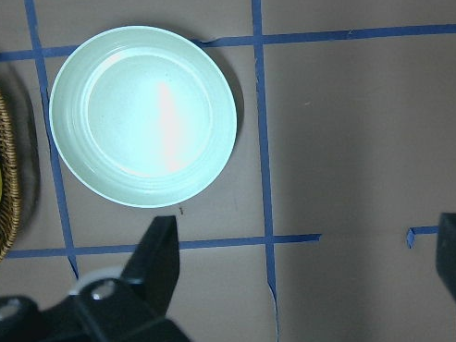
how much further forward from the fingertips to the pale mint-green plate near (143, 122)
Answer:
12.5 in.
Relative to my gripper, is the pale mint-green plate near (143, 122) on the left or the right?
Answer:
Left.
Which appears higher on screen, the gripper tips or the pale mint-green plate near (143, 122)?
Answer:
The pale mint-green plate near (143, 122).
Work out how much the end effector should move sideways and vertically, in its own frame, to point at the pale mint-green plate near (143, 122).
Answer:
Left by 6.5 in, down by 1.1 in.
